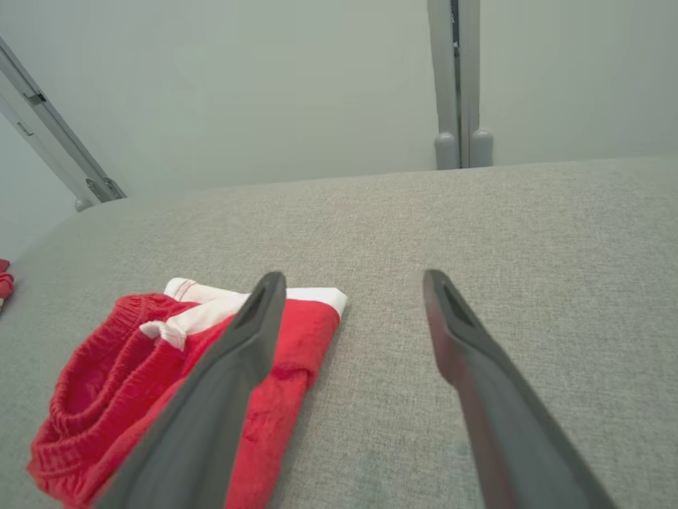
far object the spot at pixel <229, 274> vs the spot at pixel <414, 162> - The spot at pixel <414, 162>.
far object the spot at pixel <231, 143> vs the spot at pixel <466, 351> - The spot at pixel <231, 143>.
far object the spot at pixel <637, 114> vs the spot at pixel <615, 365> - The spot at pixel <637, 114>.
estimated 3D distance, the spot at pixel <637, 114> to the spot at pixel <231, 143> - 794 millimetres.
the spot at pixel <548, 101> observed depth - 581 millimetres.
